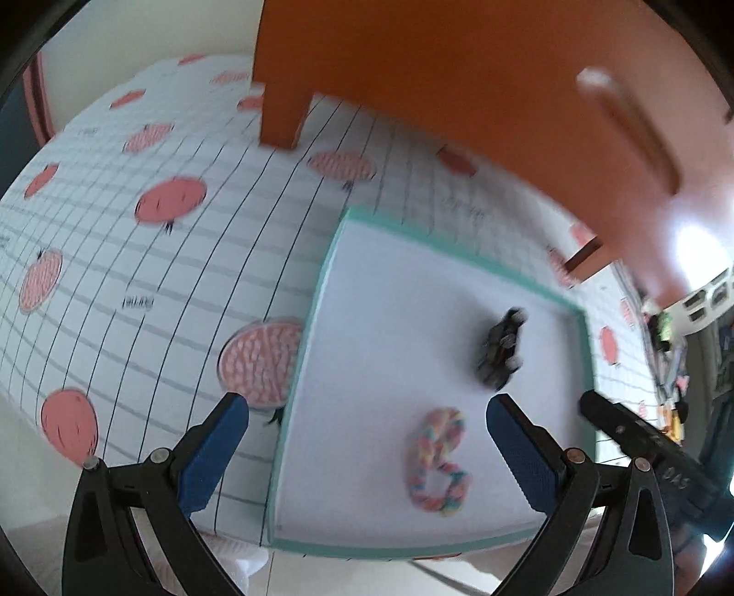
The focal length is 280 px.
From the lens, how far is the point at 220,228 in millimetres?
210

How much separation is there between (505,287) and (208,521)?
0.34m

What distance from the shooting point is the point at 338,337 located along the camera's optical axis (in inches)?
8.08

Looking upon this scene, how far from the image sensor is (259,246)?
215 millimetres

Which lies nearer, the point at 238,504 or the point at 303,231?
the point at 238,504

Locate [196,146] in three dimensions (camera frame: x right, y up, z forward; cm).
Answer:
(-18.7, 18.7, 23.8)

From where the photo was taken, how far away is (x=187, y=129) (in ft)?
0.80

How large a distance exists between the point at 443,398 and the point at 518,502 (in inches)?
5.31

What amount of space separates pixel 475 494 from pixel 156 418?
246 millimetres

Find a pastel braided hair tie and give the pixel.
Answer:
(436,463)

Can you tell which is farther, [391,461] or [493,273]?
[493,273]

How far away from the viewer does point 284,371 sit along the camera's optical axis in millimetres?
185

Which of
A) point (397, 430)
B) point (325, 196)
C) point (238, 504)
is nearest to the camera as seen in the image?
point (238, 504)

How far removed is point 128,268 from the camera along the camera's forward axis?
0.17 meters

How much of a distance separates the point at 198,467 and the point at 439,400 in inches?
7.19

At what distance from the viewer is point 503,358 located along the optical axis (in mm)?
213

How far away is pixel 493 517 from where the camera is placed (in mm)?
176

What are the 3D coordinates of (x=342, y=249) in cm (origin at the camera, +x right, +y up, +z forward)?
(-1.7, 5.4, 23.7)
